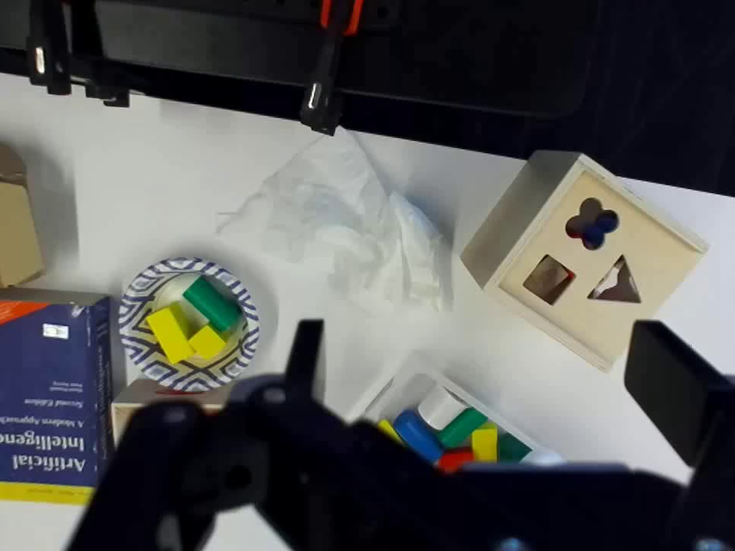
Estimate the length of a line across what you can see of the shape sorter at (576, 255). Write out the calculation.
Real size ≈ 13.6 cm
Edge pixels: (529, 321), (626, 189)
Size in the image = √((626 − 529)² + (321 − 189)²) = 164 px
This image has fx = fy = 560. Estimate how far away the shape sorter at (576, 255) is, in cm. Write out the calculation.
Depth = focal length × real size / size in the image = 560 × 13.6 / 164 = 46.4 cm
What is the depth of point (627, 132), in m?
1.39
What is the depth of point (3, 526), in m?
0.70
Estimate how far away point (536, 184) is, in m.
0.52
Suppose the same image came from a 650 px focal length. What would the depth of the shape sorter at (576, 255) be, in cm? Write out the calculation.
Depth = focal length × real size / size in the image = 650 × 13.6 / 164 = 53.9 cm
